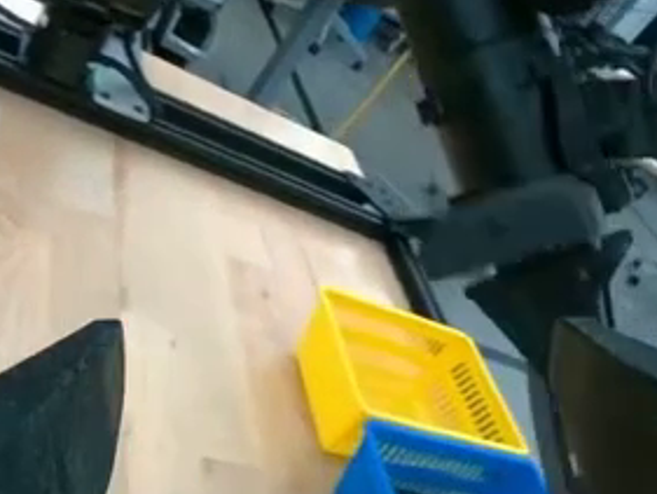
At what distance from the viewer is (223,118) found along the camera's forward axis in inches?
28.47

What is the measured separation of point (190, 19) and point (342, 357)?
1.996 meters

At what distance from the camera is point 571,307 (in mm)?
290

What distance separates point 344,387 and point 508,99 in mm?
241

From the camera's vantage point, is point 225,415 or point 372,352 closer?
point 225,415

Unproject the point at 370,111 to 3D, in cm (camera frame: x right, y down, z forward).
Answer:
(20.7, -70.2, 392.8)

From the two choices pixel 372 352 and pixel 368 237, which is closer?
pixel 372 352

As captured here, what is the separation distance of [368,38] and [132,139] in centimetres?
380.1

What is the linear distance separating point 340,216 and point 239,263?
179 mm

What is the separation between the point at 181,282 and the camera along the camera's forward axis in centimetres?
53.5

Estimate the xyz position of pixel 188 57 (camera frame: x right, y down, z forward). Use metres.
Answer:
(-0.439, -0.586, 2.295)

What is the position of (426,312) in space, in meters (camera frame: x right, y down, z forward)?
(0.088, 0.060, 0.709)

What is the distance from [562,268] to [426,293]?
44.8cm

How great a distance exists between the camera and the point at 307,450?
1.613 feet

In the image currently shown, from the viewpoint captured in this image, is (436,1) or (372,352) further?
(372,352)

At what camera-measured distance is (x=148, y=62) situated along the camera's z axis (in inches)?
29.50

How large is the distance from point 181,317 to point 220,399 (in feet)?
0.217

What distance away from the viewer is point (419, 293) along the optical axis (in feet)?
2.386

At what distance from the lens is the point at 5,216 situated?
47.2cm

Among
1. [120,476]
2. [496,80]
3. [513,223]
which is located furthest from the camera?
[120,476]

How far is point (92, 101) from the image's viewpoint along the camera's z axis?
1.982ft

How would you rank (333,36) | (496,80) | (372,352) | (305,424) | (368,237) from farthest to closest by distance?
(333,36)
(368,237)
(372,352)
(305,424)
(496,80)

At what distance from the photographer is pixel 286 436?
0.488m
